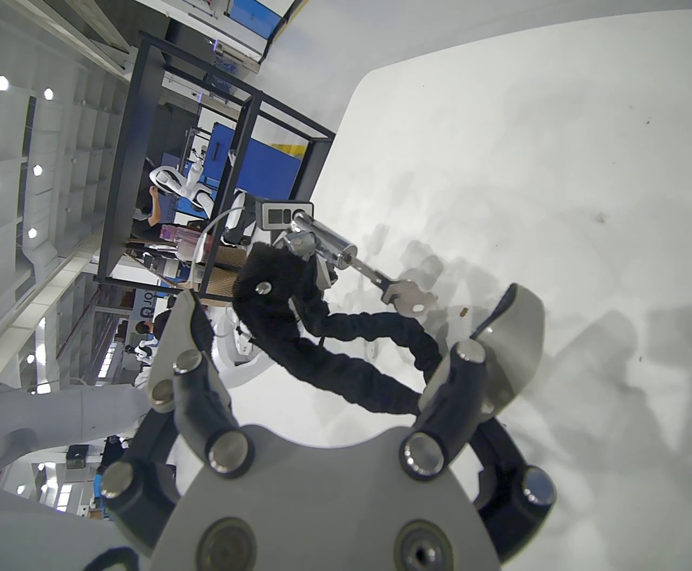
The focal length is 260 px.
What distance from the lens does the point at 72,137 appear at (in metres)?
4.665

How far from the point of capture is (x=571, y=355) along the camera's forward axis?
0.186 metres

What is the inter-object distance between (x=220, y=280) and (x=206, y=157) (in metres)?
1.284

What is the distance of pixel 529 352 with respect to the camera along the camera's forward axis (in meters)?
0.071

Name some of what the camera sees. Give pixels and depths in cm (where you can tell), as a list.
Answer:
- flat metal key (407, 298)
- black fabric-sleeved cable (347, 366)
- silver lock cylinder (330, 246): 17.7 cm

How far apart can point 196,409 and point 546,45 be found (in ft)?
1.379

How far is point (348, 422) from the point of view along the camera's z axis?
0.366 metres

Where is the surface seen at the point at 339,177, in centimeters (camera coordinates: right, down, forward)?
(0.3, -21.1, 54.6)

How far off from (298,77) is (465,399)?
4.406 metres

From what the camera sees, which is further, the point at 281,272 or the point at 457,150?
the point at 457,150

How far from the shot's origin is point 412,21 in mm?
1678

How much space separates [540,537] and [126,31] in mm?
7905

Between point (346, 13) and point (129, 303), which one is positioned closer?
point (346, 13)

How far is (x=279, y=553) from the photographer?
0.041 m

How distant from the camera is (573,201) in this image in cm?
20.5

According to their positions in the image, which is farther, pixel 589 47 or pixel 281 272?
pixel 589 47

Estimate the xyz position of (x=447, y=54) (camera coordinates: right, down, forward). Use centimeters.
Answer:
(16.4, -32.8, 35.6)

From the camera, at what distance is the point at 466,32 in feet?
4.123
